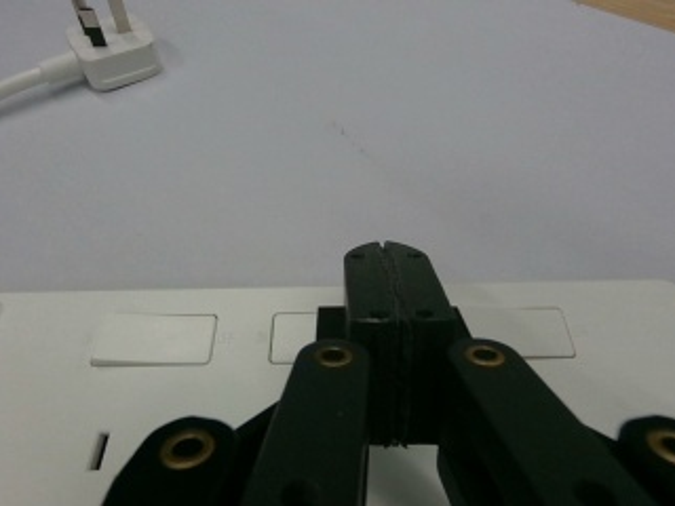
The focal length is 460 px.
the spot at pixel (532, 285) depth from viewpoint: 121 mm
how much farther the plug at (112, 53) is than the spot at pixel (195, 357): 102 mm
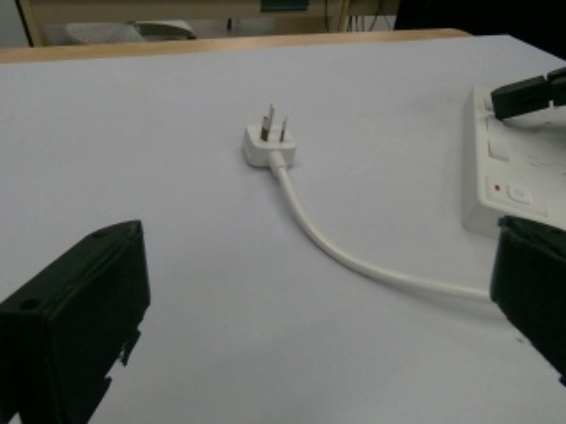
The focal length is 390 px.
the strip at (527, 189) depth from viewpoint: 261 mm
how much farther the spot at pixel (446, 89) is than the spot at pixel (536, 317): 362 mm
